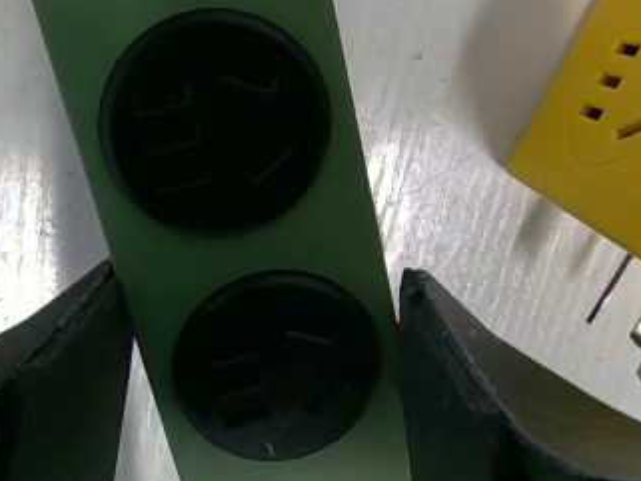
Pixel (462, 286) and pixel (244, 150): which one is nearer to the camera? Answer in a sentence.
Between pixel (462, 286) and pixel (244, 150), the one closer to the camera is pixel (244, 150).
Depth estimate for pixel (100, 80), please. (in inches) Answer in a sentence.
The estimated depth of pixel (100, 80) from the camera is 4.8 in.
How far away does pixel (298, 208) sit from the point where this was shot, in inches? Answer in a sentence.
From the viewpoint of this photo, pixel (298, 208) is 5.2 in away.
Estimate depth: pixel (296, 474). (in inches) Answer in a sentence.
The distance between the camera and pixel (296, 474) comes out to 5.8 in.
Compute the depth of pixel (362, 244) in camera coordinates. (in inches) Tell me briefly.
The photo places pixel (362, 244) at a depth of 5.4 in.
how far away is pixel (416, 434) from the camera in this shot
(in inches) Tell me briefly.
Pixel (416, 434) has a depth from the camera of 5.1 in.
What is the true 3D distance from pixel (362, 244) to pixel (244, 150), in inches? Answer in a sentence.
The actual distance between pixel (362, 244) and pixel (244, 150) is close to 1.1 in.
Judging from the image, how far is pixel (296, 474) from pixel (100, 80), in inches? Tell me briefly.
distance from pixel (296, 474) to pixel (100, 80) is roughly 3.1 in
